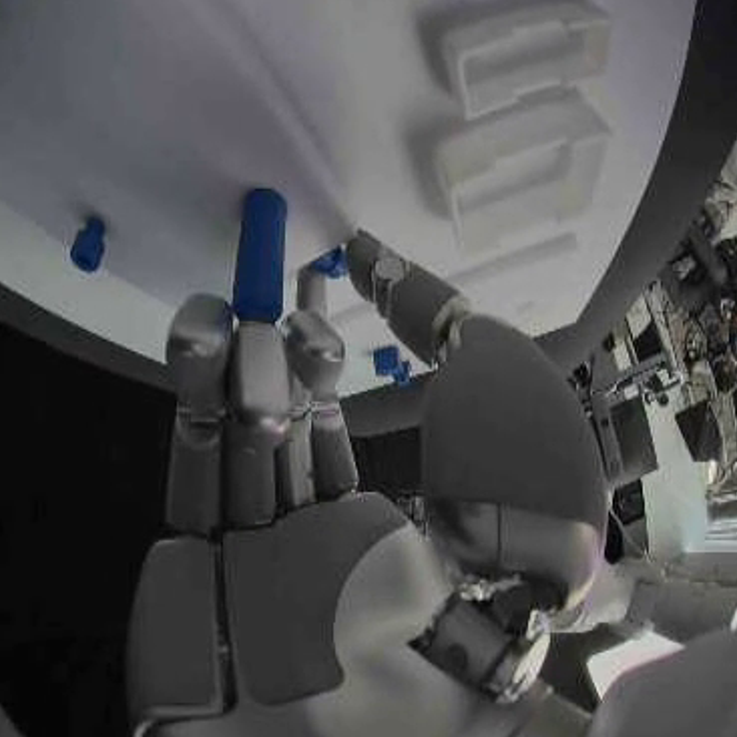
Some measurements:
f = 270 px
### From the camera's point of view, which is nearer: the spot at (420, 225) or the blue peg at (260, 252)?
Pretty sure it's the blue peg at (260, 252).

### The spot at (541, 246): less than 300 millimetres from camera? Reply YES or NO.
YES

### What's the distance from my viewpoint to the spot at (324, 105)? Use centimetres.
Its depth is about 7.3 centimetres.

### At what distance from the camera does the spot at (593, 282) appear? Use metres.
About 0.186 metres from the camera.

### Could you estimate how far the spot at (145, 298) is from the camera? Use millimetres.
The camera is 134 millimetres from the spot at (145, 298).

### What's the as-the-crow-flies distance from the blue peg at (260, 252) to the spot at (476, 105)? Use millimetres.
Estimated: 82 millimetres.

